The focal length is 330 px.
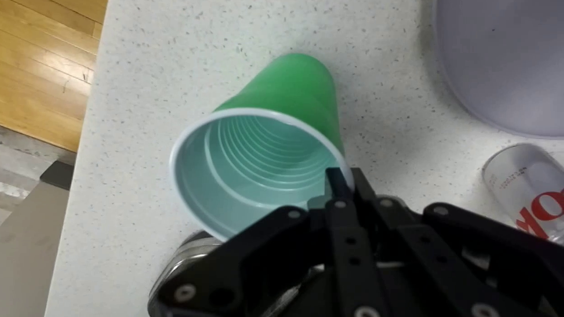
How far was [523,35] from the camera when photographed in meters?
0.239

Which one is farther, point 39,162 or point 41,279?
point 39,162

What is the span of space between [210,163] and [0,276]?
1.254 metres

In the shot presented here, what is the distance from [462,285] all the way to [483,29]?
22.8cm

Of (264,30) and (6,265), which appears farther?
(6,265)

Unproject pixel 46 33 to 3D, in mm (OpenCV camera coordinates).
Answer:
(-781, -415, 1097)

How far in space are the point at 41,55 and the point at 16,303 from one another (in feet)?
2.643

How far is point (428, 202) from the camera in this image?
13.71 inches

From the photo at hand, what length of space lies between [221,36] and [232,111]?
0.441 feet

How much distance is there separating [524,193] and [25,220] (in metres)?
1.475

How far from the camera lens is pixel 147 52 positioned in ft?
0.838

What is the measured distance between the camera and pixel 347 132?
0.297m

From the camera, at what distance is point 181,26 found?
24.3 centimetres

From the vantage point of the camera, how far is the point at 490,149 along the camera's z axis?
306mm

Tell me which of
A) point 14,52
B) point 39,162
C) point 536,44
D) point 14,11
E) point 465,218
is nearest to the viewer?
point 465,218

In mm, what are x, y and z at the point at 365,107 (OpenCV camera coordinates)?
(71, -44, 281)

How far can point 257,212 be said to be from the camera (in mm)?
201

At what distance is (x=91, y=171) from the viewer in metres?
0.329

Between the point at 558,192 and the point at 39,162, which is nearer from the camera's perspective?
the point at 558,192

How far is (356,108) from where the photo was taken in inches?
11.10

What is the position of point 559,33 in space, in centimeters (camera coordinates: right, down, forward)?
(20.2, -9.1, 23.8)

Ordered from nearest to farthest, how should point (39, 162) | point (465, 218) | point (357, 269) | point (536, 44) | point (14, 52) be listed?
point (357, 269) → point (465, 218) → point (536, 44) → point (14, 52) → point (39, 162)

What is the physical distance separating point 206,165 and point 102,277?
1.144ft
